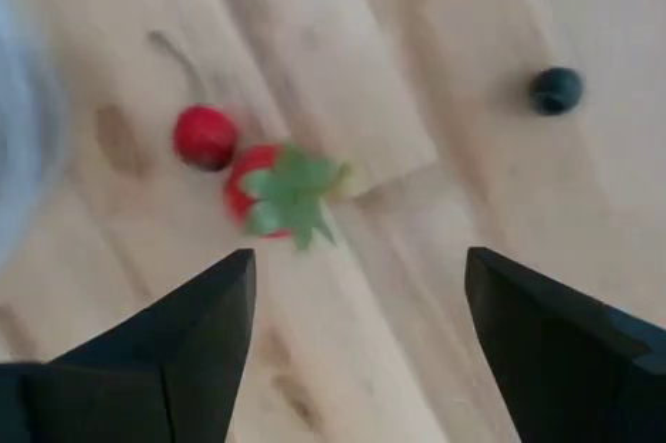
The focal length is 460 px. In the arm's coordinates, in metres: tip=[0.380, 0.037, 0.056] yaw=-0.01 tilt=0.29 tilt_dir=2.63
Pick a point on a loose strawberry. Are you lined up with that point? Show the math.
Loose strawberry: at (271, 193)
Where the gripper would land: (394, 206)
Offset right in the picture ≈ -0.032 m
Offset up in the picture ≈ 0.011 m
Picture right, in the arm's axes = (cos(yaw), sin(yaw)) = (cos(-0.01), sin(-0.01)) = (1.000, -0.010)
Picture up, in the arm's axes = (-sin(yaw), cos(yaw)) = (0.010, 1.000)
Move = offset right × picture right + offset up × picture up = -0.032 × (1.000, -0.010) + 0.011 × (0.010, 1.000) = (-0.032, 0.011) m
Goal = tip + move = (0.380, 0.037) + (-0.032, 0.011) = (0.348, 0.048) m
Distance to move = √((-0.032)² + 0.011²) = 0.034 m
Lined up (within 0.02 m)? 0.034 ≥ 0.02, so no
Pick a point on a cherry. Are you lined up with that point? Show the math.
Cherry: at (205, 135)
Where the gripper would land: (394, 206)
Offset right in the picture ≈ -0.061 m
Offset up in the picture ≈ 0.026 m
Picture right, in the arm's axes = (cos(yaw), sin(yaw)) = (cos(-0.01), sin(-0.01)) = (1.000, -0.010)
Picture up, in the arm's axes = (-sin(yaw), cos(yaw)) = (0.010, 1.000)
Move = offset right × picture right + offset up × picture up = -0.061 × (1.000, -0.010) + 0.026 × (0.010, 1.000) = (-0.061, 0.027) m
Goal = tip + move = (0.380, 0.037) + (-0.061, 0.027) = (0.319, 0.064) m
Distance to move = √((-0.061)² + 0.027²) = 0.067 m
Lined up (within 0.02 m)? 0.067 ≥ 0.02, so no
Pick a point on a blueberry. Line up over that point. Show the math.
Blueberry: at (557, 90)
Where the gripper would land: (394, 206)
Offset right in the picture ≈ 0.049 m
Offset up in the picture ≈ 0.041 m
Picture right, in the arm's axes = (cos(yaw), sin(yaw)) = (cos(-0.01), sin(-0.01)) = (1.000, -0.010)
Picture up, in the arm's axes = (-sin(yaw), cos(yaw)) = (0.010, 1.000)
Move = offset right × picture right + offset up × picture up = 0.049 × (1.000, -0.010) + 0.041 × (0.010, 1.000) = (0.049, 0.041) m
Goal = tip + move = (0.380, 0.037) + (0.049, 0.041) = (0.429, 0.078) m
Distance to move = √(0.049² + 0.041²) = 0.064 m
Lined up before moving (within 0.02 m)? 0.064 ≥ 0.02, so no
